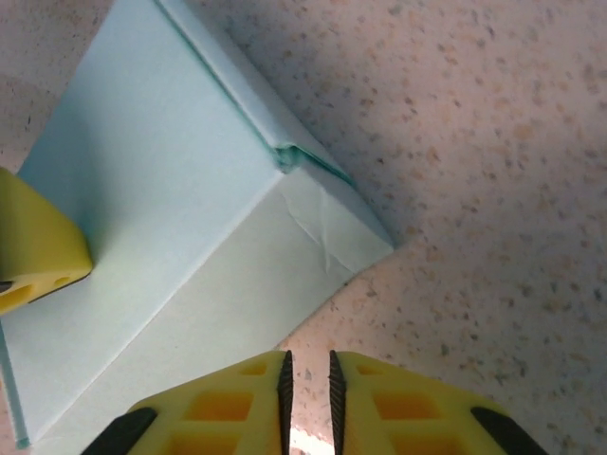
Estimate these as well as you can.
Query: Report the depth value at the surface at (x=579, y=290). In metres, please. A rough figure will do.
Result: 0.09 metres
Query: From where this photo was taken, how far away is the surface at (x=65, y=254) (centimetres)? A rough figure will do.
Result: 11 centimetres
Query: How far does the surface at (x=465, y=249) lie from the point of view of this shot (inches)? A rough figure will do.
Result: 4 inches
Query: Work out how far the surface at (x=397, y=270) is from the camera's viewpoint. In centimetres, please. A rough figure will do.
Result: 11 centimetres
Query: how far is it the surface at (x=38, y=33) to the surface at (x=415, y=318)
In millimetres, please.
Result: 310 millimetres
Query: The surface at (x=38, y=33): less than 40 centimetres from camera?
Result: yes
